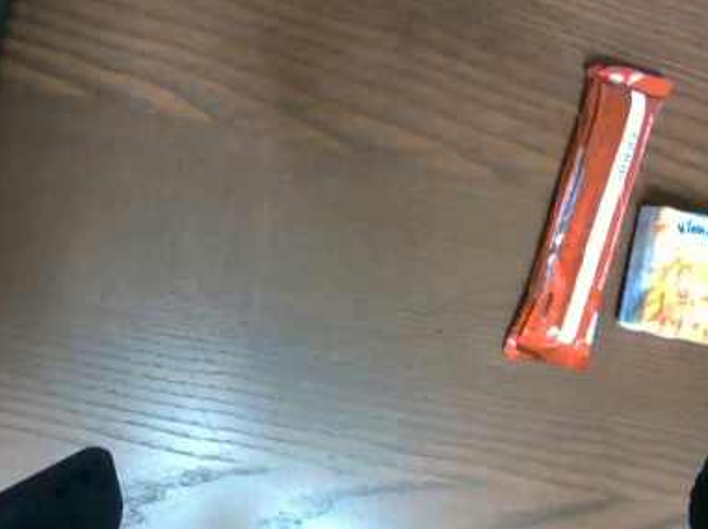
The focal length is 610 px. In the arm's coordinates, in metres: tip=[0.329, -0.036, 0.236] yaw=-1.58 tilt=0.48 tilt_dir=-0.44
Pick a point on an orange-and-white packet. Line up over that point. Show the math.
Orange-and-white packet: pixel (552, 331)
Where the gripper would land: (302, 320)
Offset right in the image ≈ 0.142 m
Offset up in the image ≈ -0.007 m
Image right, in the arm's axes = (cos(yaw), sin(yaw)) = (cos(-1.58), sin(-1.58)) = (-0.009, -1.000)
Image up, in the arm's axes = (-sin(yaw), cos(yaw)) = (1.000, -0.009)
Move = offset right · image right + offset up · image up = 0.142 · (-0.009, -1.000) + (-0.007) · (1.000, -0.009) = (-0.008, -0.142) m
Goal = tip + move = (0.329, -0.036) + (-0.008, -0.142) = (0.321, -0.178) m
Distance to move = √((-0.008)² + (-0.142)²) = 0.142 m
Lined up before moving (within 0.02 m)? 0.142 ≥ 0.02, so no
